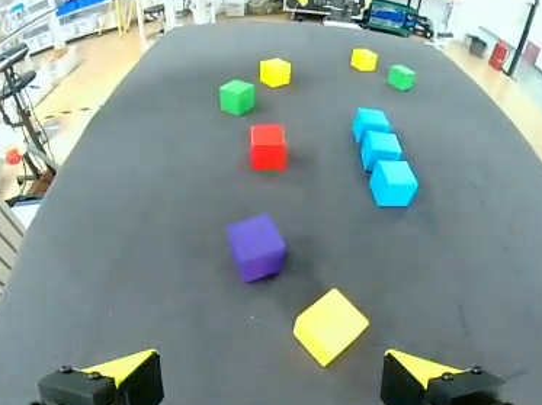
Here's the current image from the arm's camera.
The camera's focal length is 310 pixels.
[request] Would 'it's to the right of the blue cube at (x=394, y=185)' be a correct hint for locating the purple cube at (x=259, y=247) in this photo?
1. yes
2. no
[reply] 2
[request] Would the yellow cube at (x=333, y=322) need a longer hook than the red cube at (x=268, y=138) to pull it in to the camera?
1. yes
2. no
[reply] 2
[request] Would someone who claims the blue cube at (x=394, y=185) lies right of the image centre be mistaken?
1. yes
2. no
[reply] 2
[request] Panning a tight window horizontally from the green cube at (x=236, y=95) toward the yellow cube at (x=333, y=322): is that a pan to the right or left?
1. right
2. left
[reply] 1
